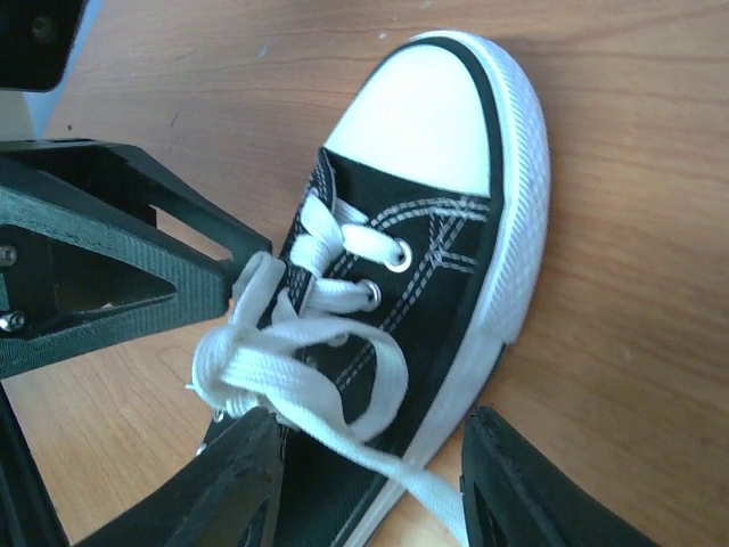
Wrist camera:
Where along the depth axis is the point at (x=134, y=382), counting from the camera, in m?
Estimated at 0.27 m.
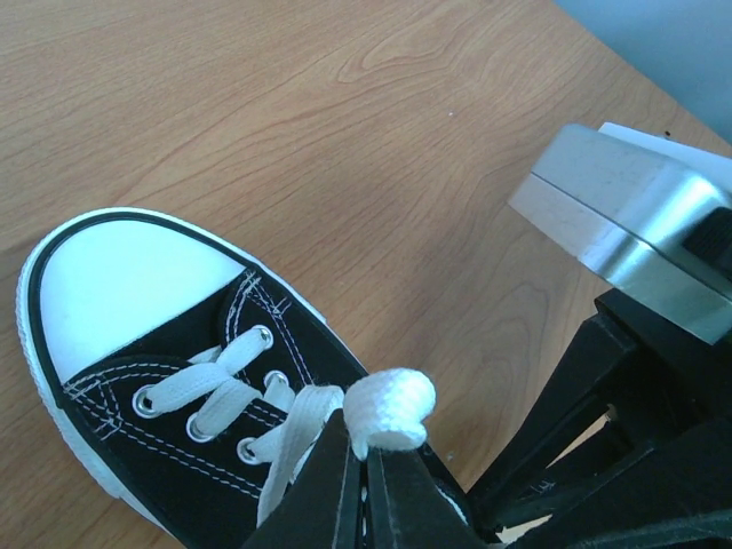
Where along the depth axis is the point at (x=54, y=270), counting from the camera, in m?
Estimated at 0.14 m.
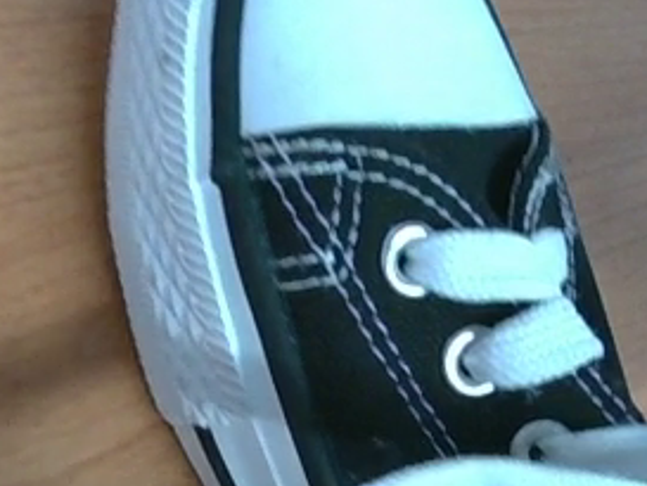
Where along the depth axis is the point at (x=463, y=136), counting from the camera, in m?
Estimated at 0.14 m.
